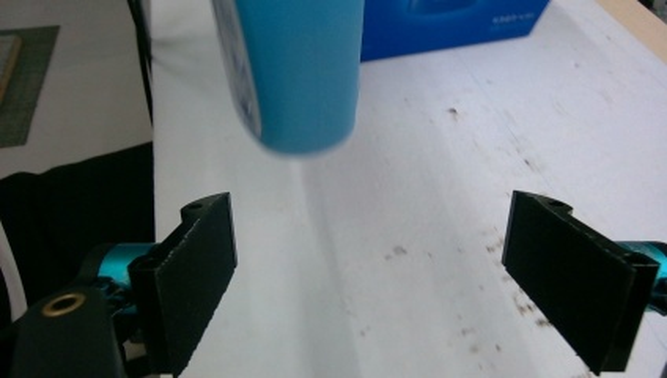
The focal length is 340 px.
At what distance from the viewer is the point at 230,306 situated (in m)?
0.218

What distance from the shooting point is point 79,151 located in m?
1.086

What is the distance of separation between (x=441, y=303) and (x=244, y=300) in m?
0.127

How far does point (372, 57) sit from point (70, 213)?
350 millimetres

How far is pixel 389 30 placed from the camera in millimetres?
311

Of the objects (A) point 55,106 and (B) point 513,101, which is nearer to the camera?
(B) point 513,101

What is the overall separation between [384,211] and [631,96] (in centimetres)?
27.5

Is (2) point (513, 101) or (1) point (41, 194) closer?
(2) point (513, 101)

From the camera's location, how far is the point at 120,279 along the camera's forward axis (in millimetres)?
71

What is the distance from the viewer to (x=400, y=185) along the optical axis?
0.266 metres

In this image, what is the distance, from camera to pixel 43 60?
1.321m

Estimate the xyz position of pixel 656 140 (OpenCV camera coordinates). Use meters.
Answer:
(0.281, -0.041, 0.295)

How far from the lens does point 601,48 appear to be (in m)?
0.358

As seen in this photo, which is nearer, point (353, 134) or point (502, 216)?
point (502, 216)

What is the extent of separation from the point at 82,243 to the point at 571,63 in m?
0.531

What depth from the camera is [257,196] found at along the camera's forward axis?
0.258 metres

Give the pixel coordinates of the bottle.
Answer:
(304, 77)

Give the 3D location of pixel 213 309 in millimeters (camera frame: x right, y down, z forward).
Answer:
(-30, 31, 86)
